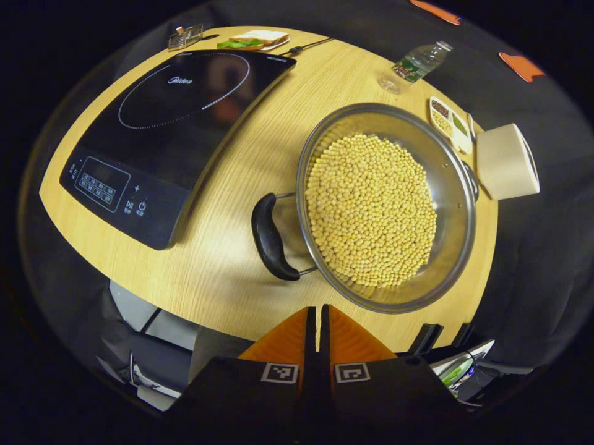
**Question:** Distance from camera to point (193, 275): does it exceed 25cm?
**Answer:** no

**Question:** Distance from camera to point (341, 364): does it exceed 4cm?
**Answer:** yes

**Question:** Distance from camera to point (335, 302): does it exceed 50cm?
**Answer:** no

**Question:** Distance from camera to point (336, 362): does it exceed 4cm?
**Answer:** yes

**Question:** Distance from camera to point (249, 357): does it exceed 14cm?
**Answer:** no

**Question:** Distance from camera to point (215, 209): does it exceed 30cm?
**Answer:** no

